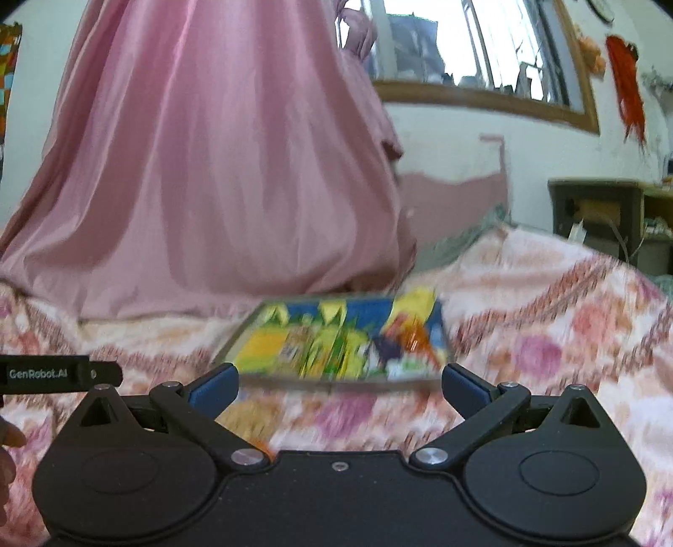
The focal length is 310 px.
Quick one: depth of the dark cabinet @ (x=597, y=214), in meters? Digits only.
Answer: 0.681
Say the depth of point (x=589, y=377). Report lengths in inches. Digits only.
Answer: 12.0
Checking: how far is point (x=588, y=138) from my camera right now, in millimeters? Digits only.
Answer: 834
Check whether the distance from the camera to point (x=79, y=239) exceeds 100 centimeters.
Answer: No
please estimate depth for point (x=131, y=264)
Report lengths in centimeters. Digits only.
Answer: 69.0
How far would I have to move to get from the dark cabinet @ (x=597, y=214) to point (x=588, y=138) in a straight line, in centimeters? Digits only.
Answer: 45.6
